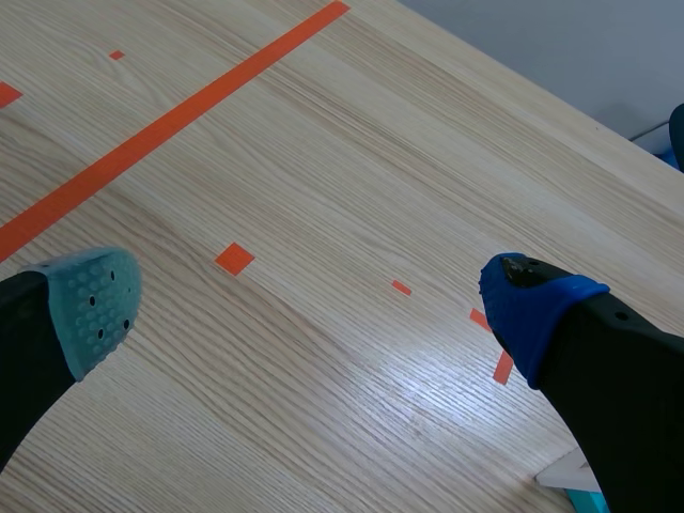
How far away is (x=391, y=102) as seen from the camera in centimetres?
40.3

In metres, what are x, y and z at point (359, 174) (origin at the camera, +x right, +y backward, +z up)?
(0.009, -0.349, 0.066)

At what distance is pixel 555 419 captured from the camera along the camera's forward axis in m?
0.29

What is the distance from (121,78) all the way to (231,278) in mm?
200

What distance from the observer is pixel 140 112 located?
0.32 meters

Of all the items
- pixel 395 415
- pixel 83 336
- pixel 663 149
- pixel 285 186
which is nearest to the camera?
pixel 83 336

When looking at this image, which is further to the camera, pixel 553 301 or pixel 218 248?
pixel 218 248

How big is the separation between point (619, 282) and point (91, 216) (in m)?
0.42

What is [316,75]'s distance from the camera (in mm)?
395

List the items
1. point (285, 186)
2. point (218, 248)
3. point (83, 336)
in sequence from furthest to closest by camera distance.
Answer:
point (285, 186), point (218, 248), point (83, 336)

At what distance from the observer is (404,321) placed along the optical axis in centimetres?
29.5

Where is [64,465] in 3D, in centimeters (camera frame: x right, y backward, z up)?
(-14.4, -20.8, -10.7)

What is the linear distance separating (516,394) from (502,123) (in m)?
0.27

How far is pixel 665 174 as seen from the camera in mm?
454

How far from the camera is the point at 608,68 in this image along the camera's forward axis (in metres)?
1.19

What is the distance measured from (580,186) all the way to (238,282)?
0.34 m

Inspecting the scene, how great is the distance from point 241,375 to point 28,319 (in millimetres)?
188

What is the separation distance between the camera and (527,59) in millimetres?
1178

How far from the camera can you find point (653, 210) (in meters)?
0.42

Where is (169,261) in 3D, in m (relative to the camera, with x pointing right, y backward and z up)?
(-0.117, -0.273, -0.004)

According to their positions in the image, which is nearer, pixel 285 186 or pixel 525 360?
pixel 525 360

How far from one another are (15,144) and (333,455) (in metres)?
0.30

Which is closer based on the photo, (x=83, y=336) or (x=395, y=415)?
(x=83, y=336)
